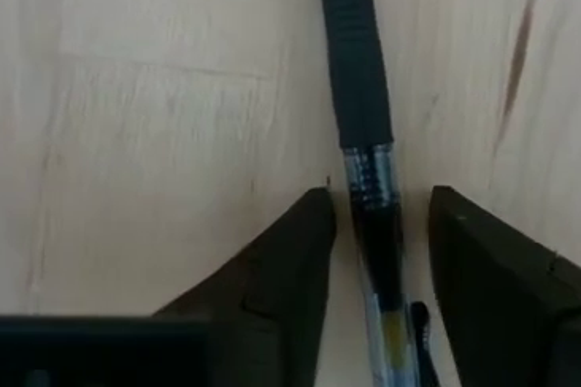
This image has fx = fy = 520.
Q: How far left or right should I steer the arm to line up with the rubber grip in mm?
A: left: 4mm
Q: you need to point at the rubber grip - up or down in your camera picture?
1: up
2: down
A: 1
